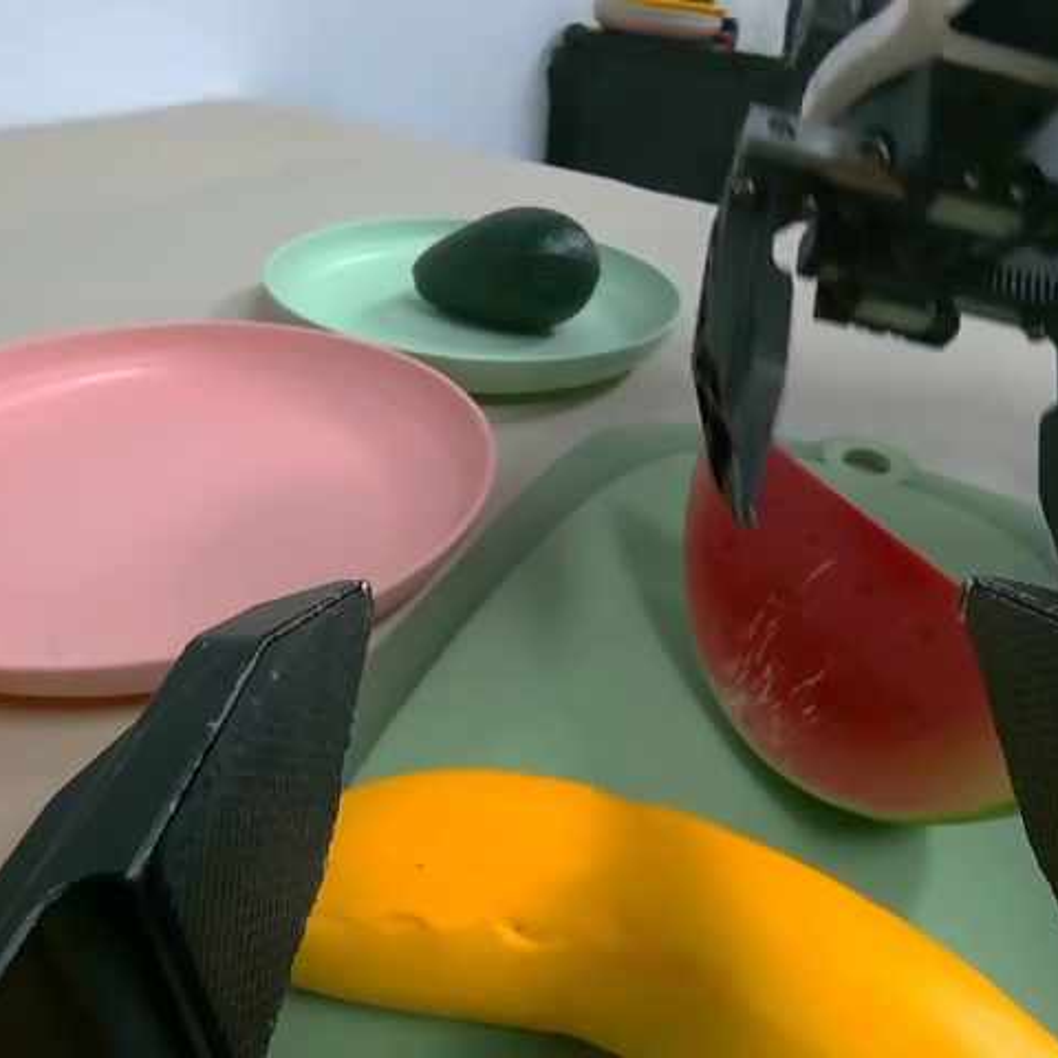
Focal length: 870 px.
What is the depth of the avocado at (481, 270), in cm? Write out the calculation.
Physical size ≈ 9.1 cm
Endpoints: (413, 270), (600, 270)
Size in pixels = 600 − 413 = 187 px
Distance = focal length × physical size ÷ size in pixels = 870 × 9.1 ÷ 187 = 42.3 cm
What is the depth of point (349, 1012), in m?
0.144
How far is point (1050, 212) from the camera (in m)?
0.171
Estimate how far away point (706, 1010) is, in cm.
12.9
